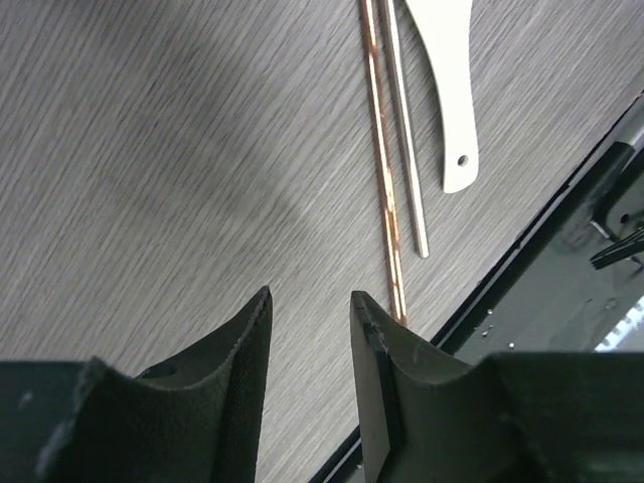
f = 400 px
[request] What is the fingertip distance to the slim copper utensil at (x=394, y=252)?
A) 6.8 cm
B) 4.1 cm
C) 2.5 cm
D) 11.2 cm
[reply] A
